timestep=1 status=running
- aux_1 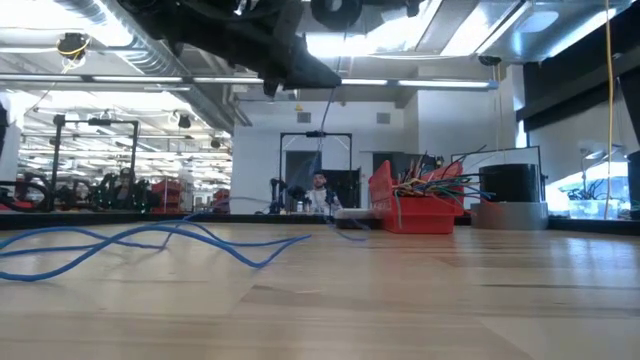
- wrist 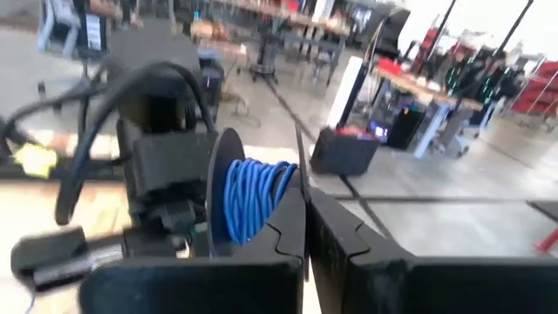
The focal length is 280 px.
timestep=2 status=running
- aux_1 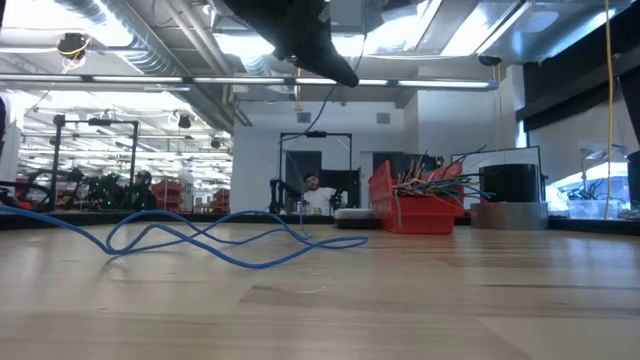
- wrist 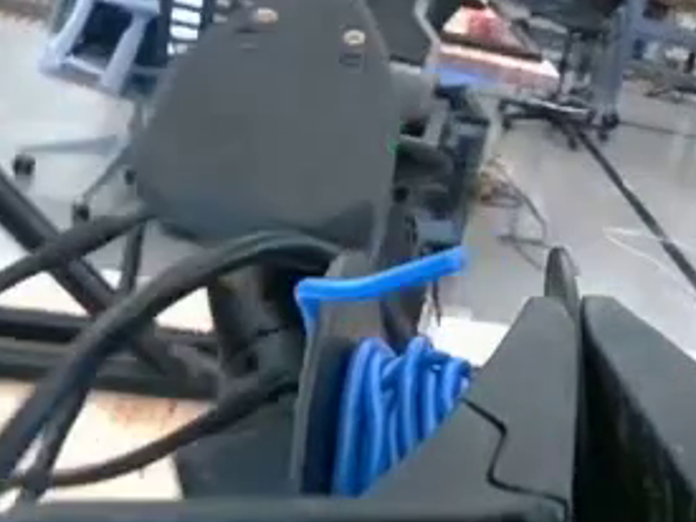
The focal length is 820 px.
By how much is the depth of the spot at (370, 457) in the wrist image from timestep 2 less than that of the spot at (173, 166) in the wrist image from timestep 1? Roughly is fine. 93 mm
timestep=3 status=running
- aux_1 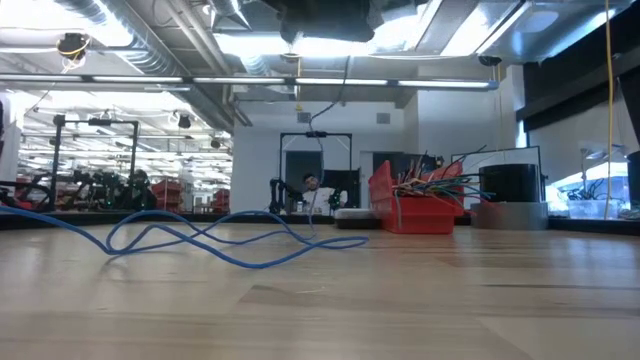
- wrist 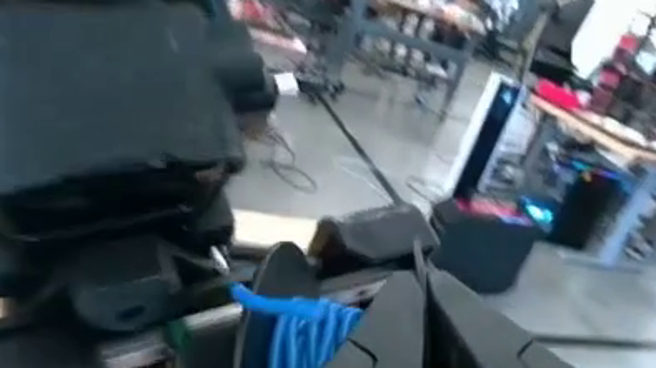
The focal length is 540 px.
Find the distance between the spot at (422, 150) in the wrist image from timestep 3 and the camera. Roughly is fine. 4077 mm
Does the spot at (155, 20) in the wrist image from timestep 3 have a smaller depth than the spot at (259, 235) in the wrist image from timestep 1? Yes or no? No
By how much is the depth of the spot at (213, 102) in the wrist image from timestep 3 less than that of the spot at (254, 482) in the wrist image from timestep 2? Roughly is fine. 118 mm
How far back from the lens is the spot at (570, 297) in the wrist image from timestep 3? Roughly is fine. 2609 mm
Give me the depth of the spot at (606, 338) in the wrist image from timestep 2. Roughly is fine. 87 mm
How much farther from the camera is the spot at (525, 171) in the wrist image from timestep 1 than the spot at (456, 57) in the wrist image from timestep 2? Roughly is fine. 1576 mm
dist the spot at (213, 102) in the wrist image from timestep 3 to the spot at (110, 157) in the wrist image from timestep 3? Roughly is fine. 26 mm
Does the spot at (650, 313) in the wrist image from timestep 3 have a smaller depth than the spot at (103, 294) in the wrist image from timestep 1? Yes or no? No
